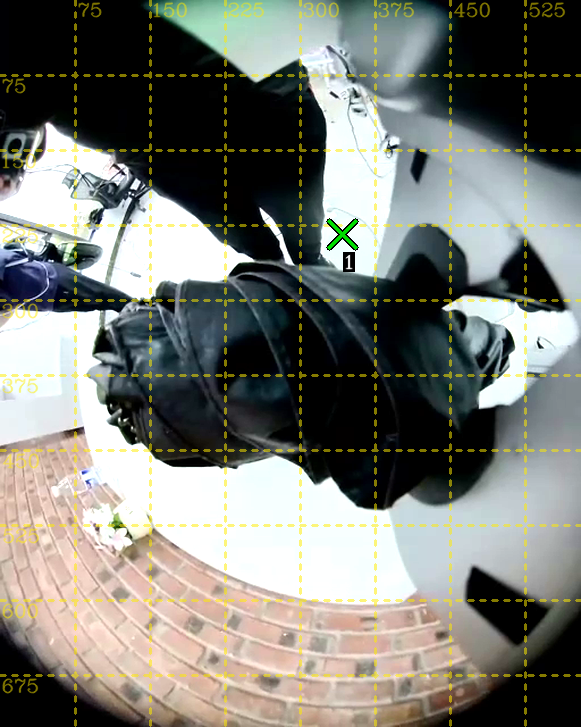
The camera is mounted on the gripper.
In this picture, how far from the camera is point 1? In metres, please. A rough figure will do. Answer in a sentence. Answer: As far as I can tell, point 1 is 0.88 metres from the camera.
